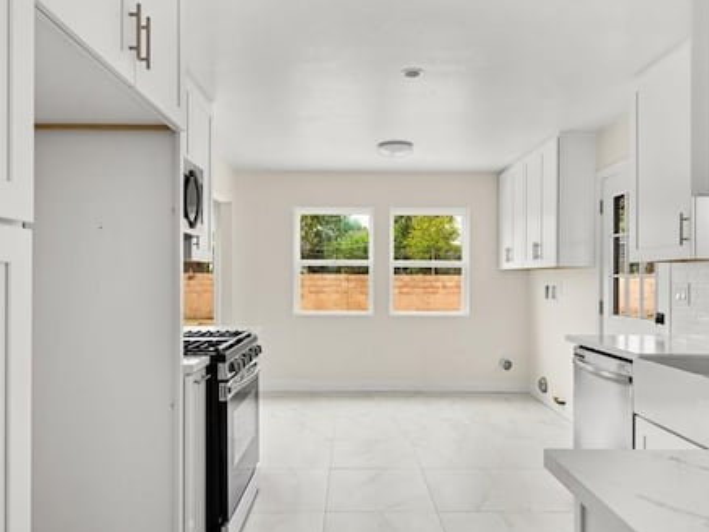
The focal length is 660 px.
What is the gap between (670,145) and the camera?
3.16 metres

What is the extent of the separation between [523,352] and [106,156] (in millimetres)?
5446

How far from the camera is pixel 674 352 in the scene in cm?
327

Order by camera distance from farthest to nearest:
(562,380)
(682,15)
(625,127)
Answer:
(562,380)
(625,127)
(682,15)

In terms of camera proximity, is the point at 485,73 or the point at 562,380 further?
the point at 562,380

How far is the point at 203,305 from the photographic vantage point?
654 centimetres

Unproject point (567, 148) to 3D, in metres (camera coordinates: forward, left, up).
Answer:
(5.22, -1.69, 0.93)

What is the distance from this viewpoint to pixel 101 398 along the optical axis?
2433mm

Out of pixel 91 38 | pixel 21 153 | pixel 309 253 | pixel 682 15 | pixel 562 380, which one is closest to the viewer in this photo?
pixel 21 153

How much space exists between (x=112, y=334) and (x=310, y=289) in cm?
464

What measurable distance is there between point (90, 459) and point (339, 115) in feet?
9.61

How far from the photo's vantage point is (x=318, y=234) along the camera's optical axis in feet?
23.1

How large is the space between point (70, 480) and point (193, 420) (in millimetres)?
499

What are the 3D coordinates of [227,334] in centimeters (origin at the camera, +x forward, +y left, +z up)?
(357, 69, -38)

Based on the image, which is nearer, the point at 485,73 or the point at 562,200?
the point at 485,73

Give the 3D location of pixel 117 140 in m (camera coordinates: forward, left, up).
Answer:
(2.46, 0.88, 0.47)

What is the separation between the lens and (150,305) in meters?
2.43

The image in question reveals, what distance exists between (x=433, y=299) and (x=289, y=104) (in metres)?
3.36

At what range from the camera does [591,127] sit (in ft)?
16.4

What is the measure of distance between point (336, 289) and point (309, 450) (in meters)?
2.60

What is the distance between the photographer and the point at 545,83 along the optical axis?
3.84m

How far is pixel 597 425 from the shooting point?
11.4 ft

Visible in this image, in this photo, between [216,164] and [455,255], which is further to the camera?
[455,255]
